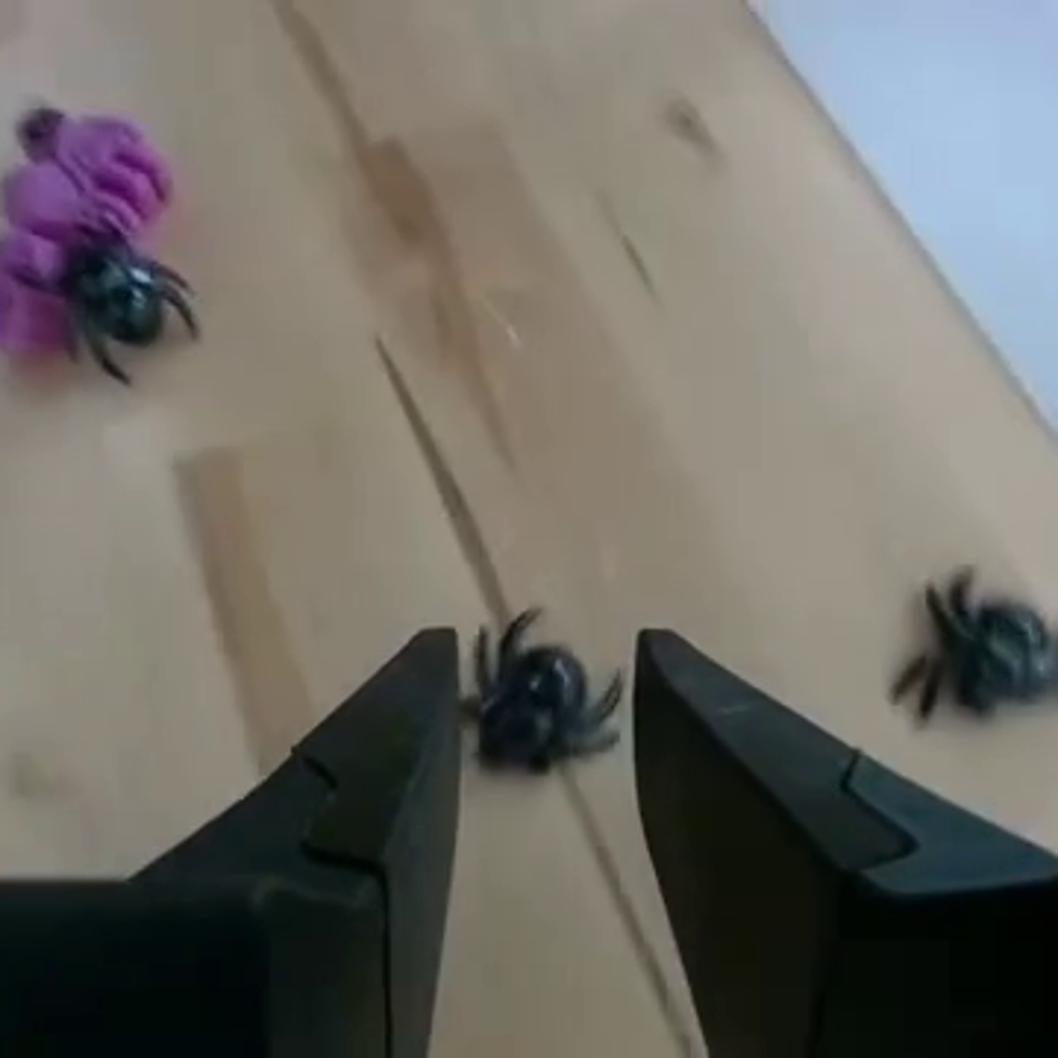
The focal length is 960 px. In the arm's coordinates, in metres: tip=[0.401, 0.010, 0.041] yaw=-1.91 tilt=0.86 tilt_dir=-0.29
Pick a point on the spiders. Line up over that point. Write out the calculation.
Spiders: at (542, 700)
Spot straight below the gripper: (555, 785)
Error right in the image ~ -0.002 m
Error up in the image ~ 0.013 m
Image right, in the arm's axes = (cos(yaw), sin(yaw)) = (cos(-1.91), sin(-1.91)) = (-0.333, -0.943)
Image up, in the arm's axes = (-sin(yaw), cos(yaw)) = (0.943, -0.333)
Move = error right * image right + error up * image up = -0.002 * (-0.333, -0.943) + 0.013 * (0.943, -0.333) = (0.013, -0.002) m
Goal = tip + move = (0.401, 0.010) + (0.013, -0.002) = (0.414, 0.008) m
Length of the move = sqrt(0.013**2 + (-0.002)**2) = 0.013 m
Lined up before the move (within 0.02 m)? 0.013 < 0.02, so yes
